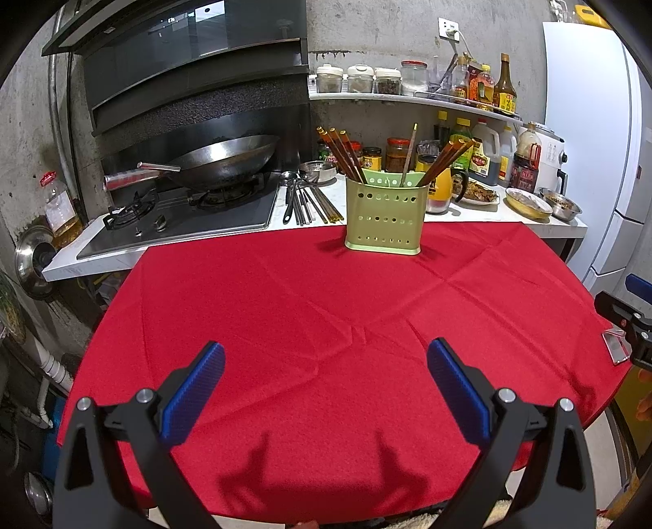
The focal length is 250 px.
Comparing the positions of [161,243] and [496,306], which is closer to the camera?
[496,306]

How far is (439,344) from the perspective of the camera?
0.326 feet

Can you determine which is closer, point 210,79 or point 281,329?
point 281,329

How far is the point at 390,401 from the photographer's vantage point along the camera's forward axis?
0.24m

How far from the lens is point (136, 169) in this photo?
0.40 metres

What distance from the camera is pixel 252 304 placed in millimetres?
360

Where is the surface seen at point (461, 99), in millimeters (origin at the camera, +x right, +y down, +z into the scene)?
(456, -587, 594)

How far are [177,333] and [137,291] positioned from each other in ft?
0.56

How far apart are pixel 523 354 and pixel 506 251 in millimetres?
267

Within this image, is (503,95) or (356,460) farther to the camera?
(503,95)

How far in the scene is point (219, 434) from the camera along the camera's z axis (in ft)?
0.69

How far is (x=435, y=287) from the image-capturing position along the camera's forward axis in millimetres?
371

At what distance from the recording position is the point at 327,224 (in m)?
0.54

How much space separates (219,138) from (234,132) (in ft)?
0.19

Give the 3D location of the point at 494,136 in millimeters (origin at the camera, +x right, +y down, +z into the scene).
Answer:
(641, -525, 684)

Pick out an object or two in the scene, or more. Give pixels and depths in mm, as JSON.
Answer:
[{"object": "red tablecloth", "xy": [326, 309], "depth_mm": 348}]

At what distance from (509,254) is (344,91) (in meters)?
0.65

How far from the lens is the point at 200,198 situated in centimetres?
65.3
